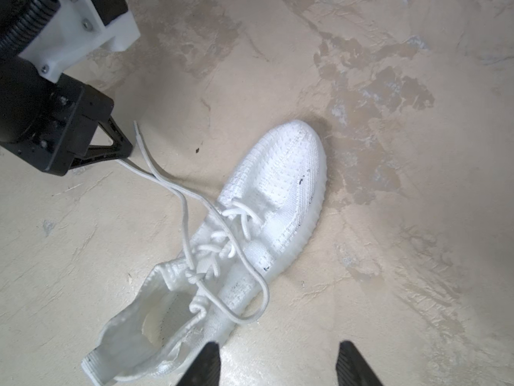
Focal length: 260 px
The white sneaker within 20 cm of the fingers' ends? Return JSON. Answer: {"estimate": true}
